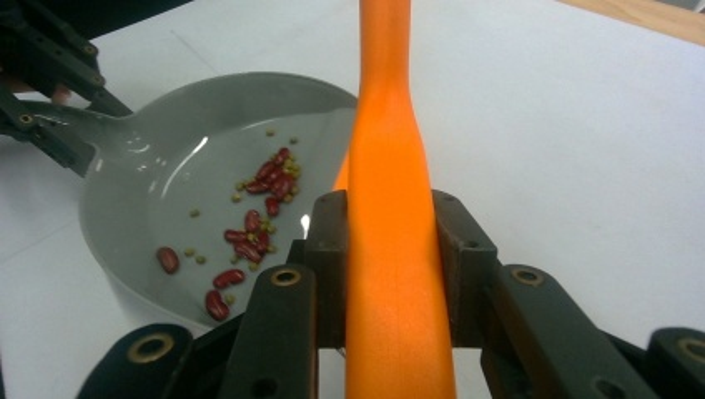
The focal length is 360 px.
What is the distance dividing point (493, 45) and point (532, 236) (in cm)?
19.1

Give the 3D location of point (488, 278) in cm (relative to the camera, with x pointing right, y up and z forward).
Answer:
(2.8, -1.7, 7.5)

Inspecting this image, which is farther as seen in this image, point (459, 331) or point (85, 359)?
point (85, 359)

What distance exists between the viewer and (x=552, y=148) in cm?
23.5

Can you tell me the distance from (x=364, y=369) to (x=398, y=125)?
0.07m

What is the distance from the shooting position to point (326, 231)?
0.09 m

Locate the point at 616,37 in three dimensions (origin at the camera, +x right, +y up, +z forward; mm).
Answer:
(222, 136, 302)

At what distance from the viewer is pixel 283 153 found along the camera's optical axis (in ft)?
0.82

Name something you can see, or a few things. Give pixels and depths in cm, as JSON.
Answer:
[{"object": "brush handle", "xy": [391, 167], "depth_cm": 9.8}, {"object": "dustpan", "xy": [152, 175], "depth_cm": 24.1}]

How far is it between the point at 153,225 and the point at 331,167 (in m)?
0.12

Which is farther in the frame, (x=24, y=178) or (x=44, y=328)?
(x=24, y=178)

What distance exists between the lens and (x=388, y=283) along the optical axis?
0.08 meters

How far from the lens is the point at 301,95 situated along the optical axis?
10.82 inches

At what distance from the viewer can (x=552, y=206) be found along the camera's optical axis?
20.9 centimetres

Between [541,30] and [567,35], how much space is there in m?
0.02

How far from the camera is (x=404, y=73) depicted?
0.12 metres

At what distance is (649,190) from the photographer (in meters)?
0.21

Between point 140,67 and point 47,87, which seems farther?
point 140,67
